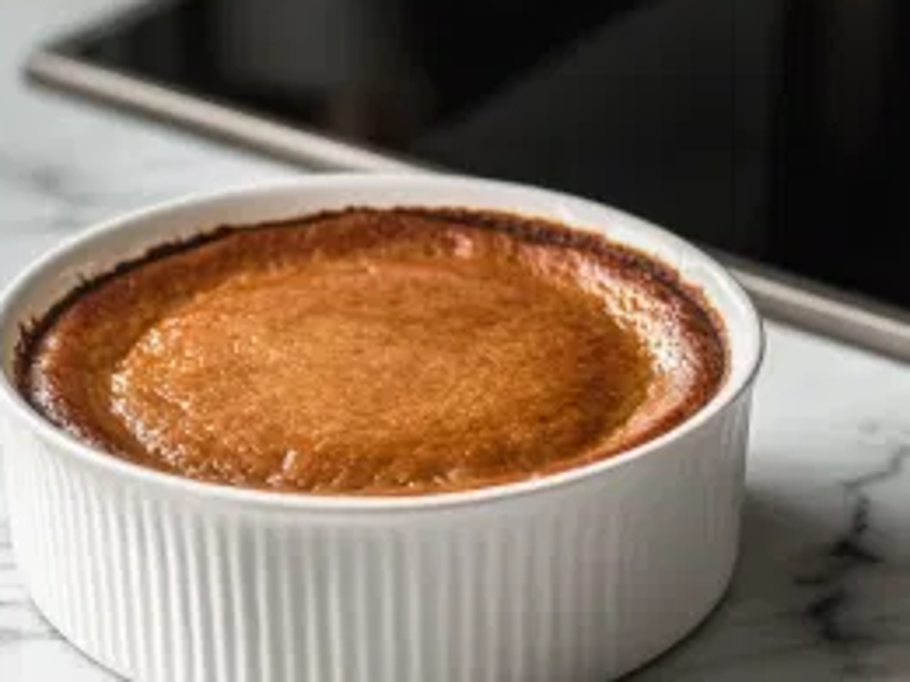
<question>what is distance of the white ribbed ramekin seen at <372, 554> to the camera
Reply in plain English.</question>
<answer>About 4.0 ft.</answer>
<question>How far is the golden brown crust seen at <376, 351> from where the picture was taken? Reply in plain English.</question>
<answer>Depth: 4.3 ft.</answer>
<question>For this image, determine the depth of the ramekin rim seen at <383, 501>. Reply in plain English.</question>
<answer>About 4.0 ft.</answer>
